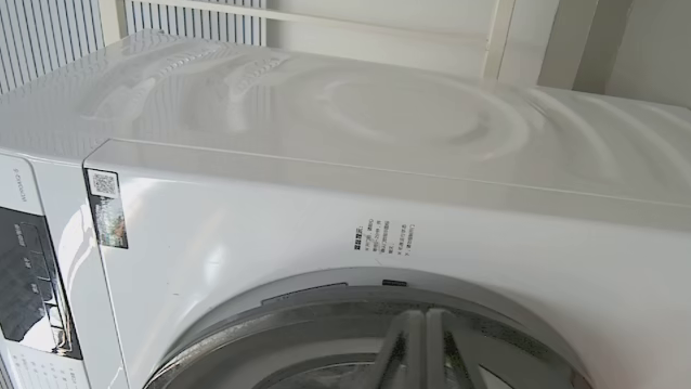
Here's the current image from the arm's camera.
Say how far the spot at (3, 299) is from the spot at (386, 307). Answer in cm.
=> The actual distance between the spot at (3, 299) and the spot at (386, 307) is close to 36.7 centimetres.
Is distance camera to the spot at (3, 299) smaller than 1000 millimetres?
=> Yes
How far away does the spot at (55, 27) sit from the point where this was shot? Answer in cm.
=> The camera sees the spot at (55, 27) at a depth of 153.6 centimetres.
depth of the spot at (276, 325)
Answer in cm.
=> The estimated depth of the spot at (276, 325) from the camera is 43.2 centimetres.
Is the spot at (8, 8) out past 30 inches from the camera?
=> Yes
